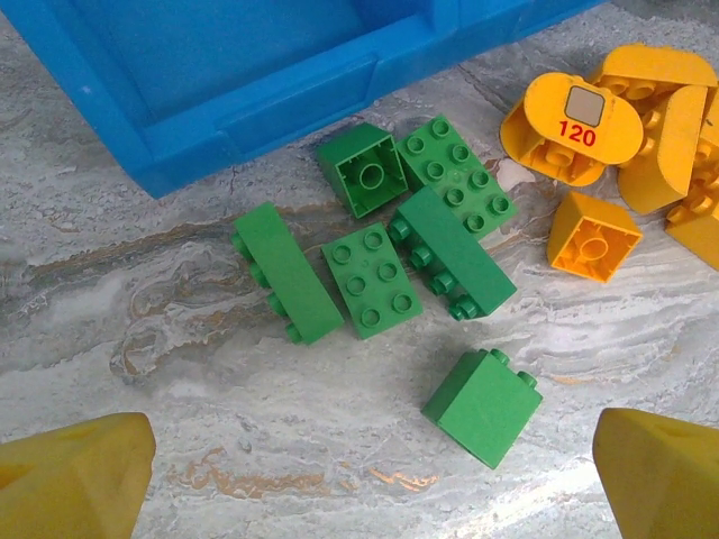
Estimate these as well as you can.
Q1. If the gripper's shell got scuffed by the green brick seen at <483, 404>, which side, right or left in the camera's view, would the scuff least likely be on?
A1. left

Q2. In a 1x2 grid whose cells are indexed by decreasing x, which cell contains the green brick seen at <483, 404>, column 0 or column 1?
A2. column 0

